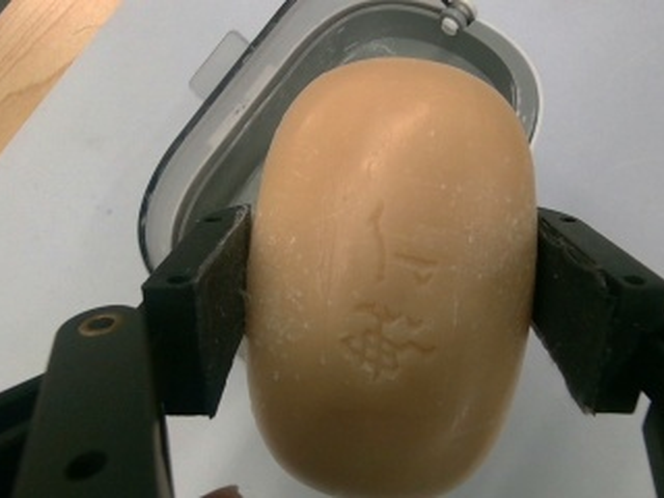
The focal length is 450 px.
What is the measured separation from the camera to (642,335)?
0.071 m

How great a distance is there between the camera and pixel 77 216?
19.5 centimetres

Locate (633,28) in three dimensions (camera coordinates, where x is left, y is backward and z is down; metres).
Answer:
(-0.126, -0.179, -0.092)

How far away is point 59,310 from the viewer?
191 millimetres

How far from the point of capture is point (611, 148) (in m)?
0.176

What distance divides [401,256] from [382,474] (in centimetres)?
4.2

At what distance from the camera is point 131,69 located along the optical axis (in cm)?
20.1

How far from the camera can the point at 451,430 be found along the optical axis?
8.3 cm

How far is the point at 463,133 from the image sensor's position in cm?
8.3

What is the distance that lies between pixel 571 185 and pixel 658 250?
4.2 cm

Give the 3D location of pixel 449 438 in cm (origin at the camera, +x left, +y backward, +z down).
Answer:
(-2.2, -8.4, 3.6)

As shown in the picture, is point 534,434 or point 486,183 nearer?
point 486,183

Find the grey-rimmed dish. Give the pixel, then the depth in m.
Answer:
[231,125], 0.149 m

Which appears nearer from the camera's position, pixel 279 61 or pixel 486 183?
pixel 486 183

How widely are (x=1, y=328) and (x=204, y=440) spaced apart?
0.317 ft

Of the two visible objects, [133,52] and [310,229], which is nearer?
[310,229]

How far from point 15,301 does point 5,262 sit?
1.7cm

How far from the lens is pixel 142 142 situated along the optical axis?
19.6 centimetres
